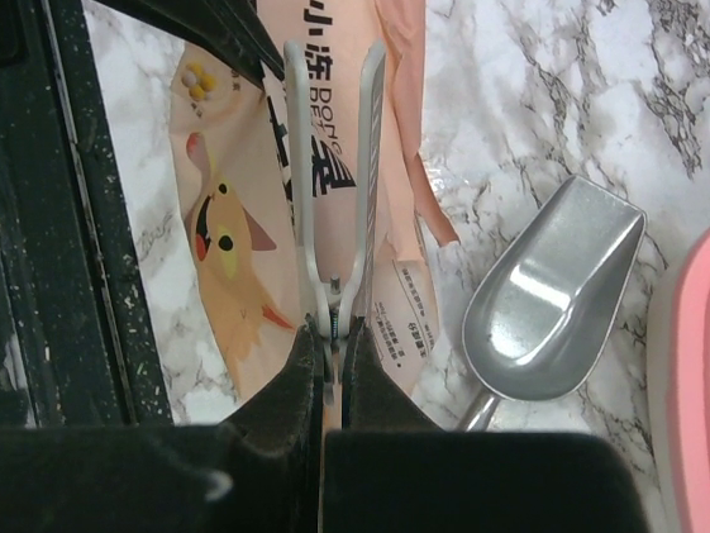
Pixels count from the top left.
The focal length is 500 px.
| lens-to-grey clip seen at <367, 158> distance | 12.6 centimetres |
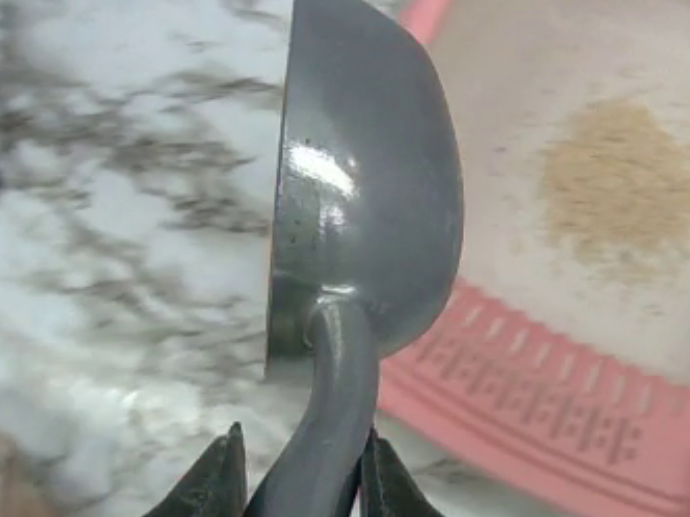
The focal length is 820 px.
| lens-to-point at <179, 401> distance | 46.2 centimetres |
